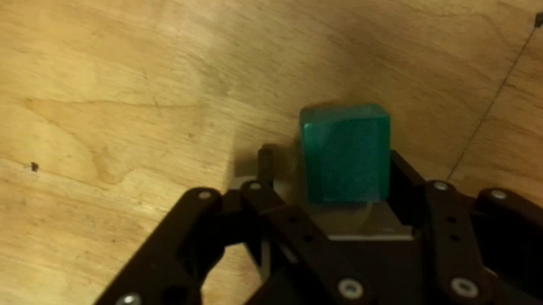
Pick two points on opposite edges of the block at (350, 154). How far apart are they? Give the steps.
Real span ≈ 3.9 cm
Opposite edges: (302, 158), (390, 152)
Apparent span = √((390 − 302)² + (158 − 152)²) = 88 px
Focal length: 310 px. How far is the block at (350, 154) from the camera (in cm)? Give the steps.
Depth = focal length × real span / apparent span = 310 × 3.9 / 88 = 13.7 cm
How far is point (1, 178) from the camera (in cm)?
18.8
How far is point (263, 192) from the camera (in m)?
0.12
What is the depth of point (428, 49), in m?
0.14
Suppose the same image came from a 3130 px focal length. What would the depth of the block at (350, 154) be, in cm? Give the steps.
Depth = focal length × real span / apparent span = 3130 × 3.9 / 88 = 138.7 cm
